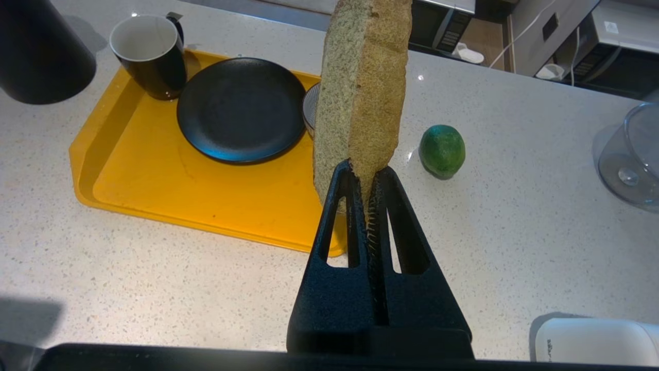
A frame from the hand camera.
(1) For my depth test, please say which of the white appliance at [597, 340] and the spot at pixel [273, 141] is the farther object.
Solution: The spot at pixel [273, 141].
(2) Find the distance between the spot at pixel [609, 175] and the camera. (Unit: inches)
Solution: Approx. 21.6 inches.
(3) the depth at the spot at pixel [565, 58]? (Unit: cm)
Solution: Approx. 174.4 centimeters.
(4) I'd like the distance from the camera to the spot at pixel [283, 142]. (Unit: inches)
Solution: Approx. 20.2 inches.
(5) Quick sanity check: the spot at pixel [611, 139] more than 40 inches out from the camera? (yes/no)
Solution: No.
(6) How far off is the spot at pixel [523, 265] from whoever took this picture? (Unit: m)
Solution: Approx. 0.489 meters.
